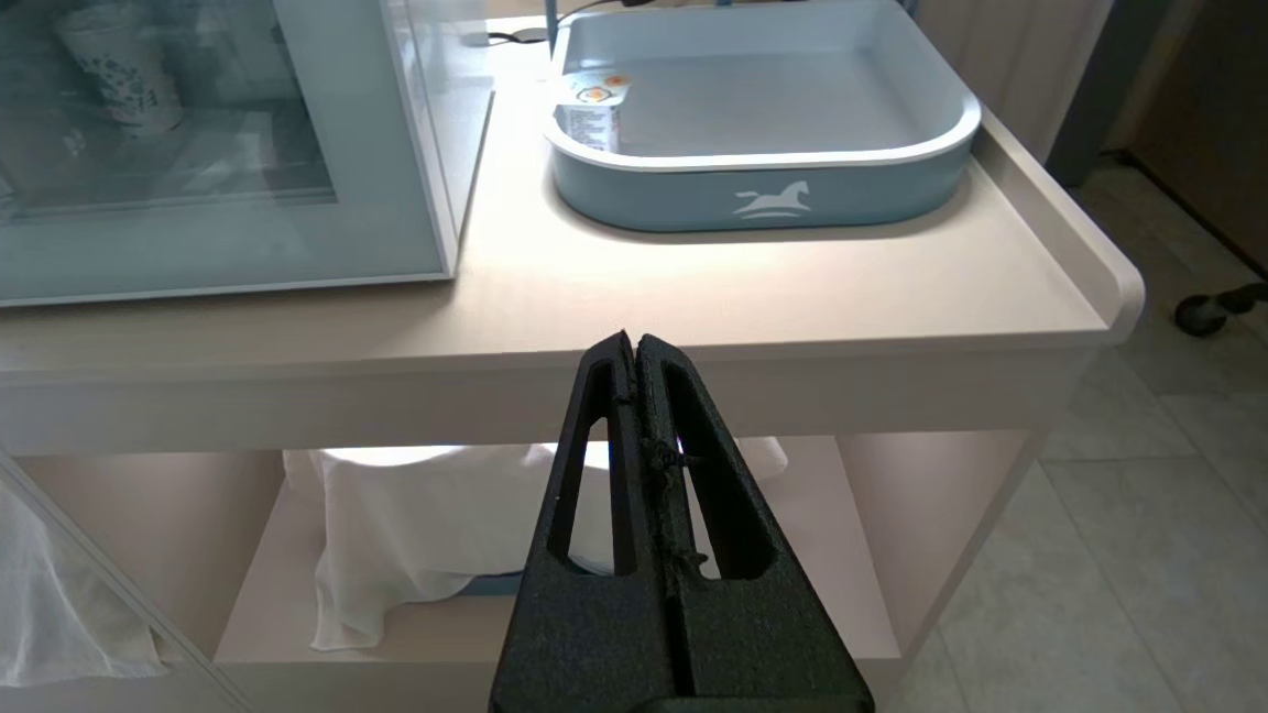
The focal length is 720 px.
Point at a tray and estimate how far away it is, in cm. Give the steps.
Location: (761, 177)
Edge pixels: (541, 122), (978, 106)
Size in the image = √((978 − 541)² + (122 − 106)²) = 437 px
Physical size ≈ 34.9 cm
Distance = focal length × physical size / size in the image = 720 × 34.9 / 437 = 57.5 cm
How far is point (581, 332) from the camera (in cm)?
49.3
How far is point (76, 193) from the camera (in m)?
0.479
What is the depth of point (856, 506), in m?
0.968
